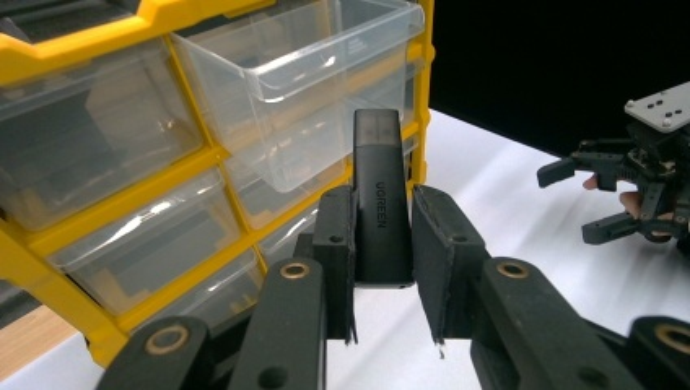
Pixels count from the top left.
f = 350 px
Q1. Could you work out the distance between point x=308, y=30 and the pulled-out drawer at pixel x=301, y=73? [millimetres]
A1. 101

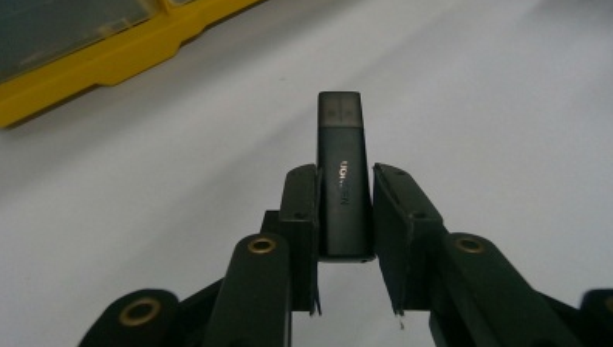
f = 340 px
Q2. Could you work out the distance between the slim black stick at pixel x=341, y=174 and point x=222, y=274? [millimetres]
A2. 104

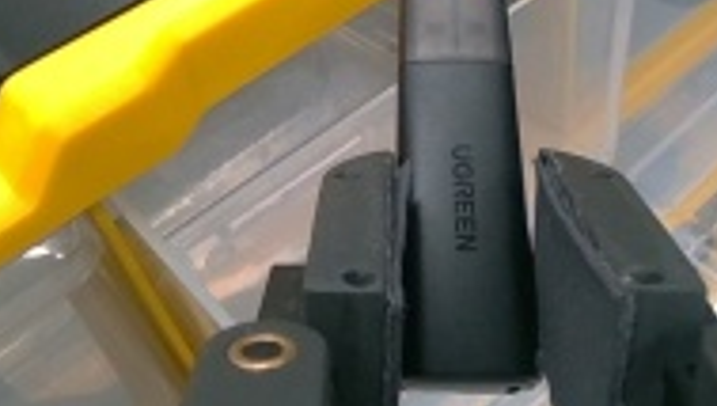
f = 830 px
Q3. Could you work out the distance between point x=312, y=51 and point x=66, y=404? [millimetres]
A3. 85

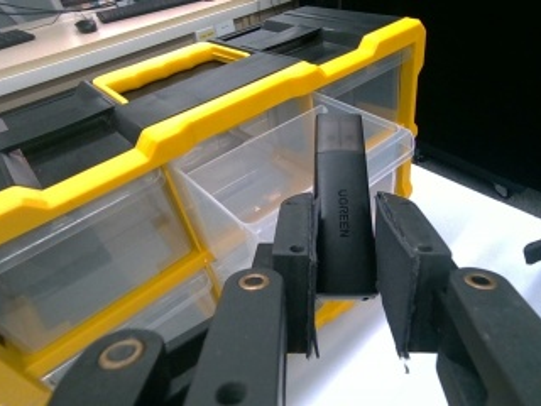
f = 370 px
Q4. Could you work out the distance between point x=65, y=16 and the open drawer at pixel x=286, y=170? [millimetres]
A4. 1716

